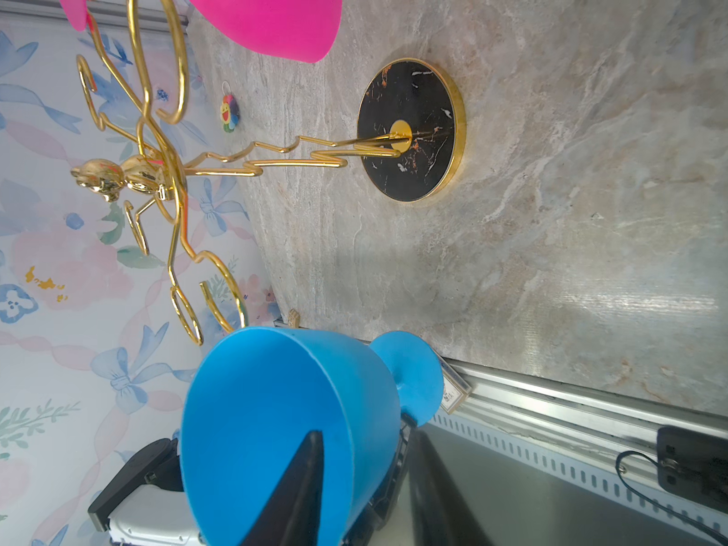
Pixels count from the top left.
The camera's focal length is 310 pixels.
which of pixel (x=75, y=153) and pixel (x=490, y=292) does the camera see from farther away -> pixel (x=75, y=153)
I want to know how far pixel (x=438, y=344) is from the camera. Measure in centimetres. -> 48.0
Can you measure pixel (x=431, y=364) to the bowl at (x=273, y=425) (centimetres)? -> 13.4
Say the depth of the bowl at (x=273, y=425). Measure in centimetres. -> 15.0
Please compare pixel (x=75, y=194) and pixel (x=431, y=364) and say which is nearer to the camera. -> pixel (x=431, y=364)
Next, the distance between pixel (x=75, y=153) and pixel (x=396, y=301). Measure in centimetres. -> 68.7
